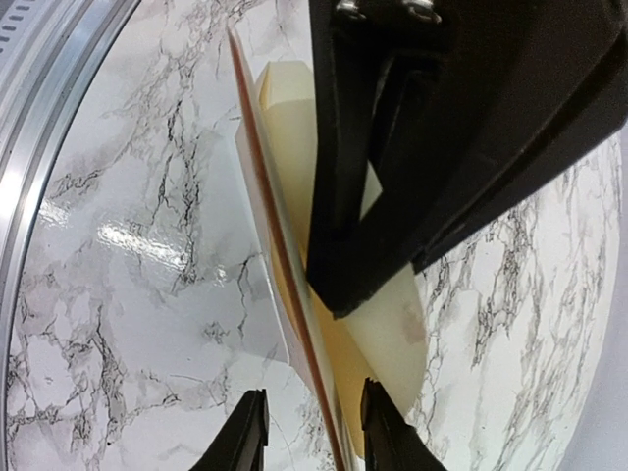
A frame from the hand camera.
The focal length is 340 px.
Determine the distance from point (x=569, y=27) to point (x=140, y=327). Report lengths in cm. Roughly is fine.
Straight line: 24 cm.
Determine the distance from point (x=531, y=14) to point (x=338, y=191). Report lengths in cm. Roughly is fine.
Straight line: 5 cm.
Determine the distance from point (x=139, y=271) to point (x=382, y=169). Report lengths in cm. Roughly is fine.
Straight line: 18 cm.
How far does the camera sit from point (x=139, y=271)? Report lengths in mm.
About 203 mm.
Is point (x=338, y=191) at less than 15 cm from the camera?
Yes.
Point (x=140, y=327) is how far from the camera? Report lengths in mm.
About 201 mm from the camera.
